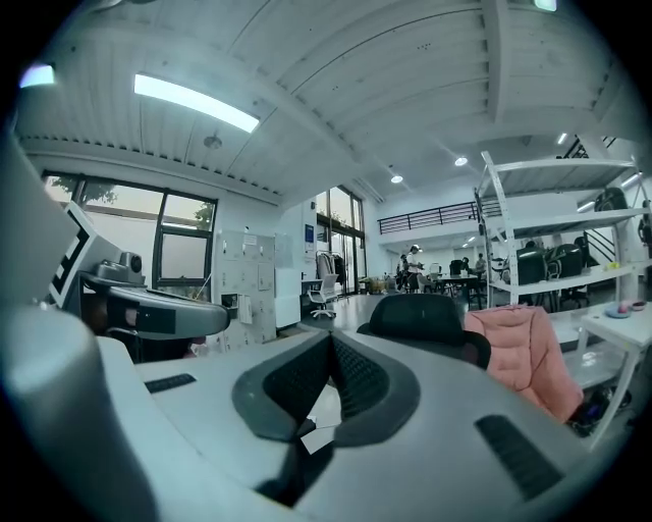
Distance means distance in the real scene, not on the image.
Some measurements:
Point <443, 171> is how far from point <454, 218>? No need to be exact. 1.9 m
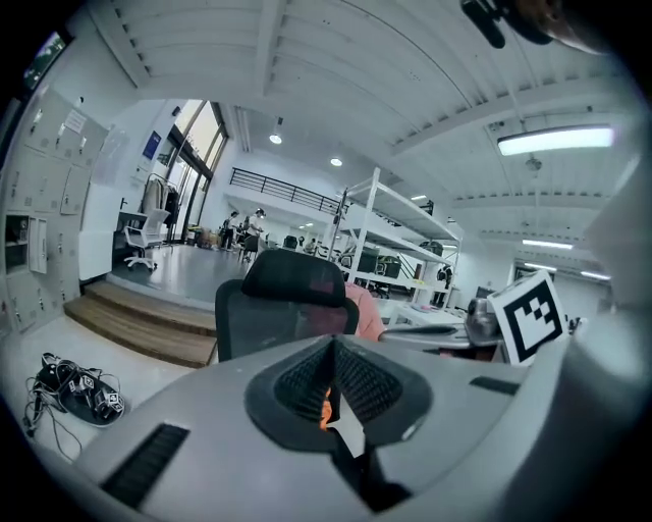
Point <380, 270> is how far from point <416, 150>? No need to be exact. 1.7 m
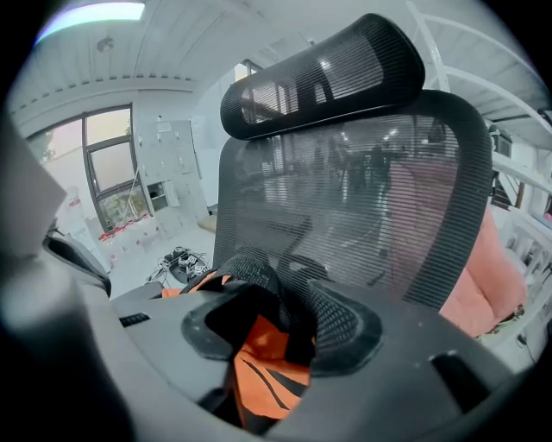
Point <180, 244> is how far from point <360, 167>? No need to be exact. 2.2 m
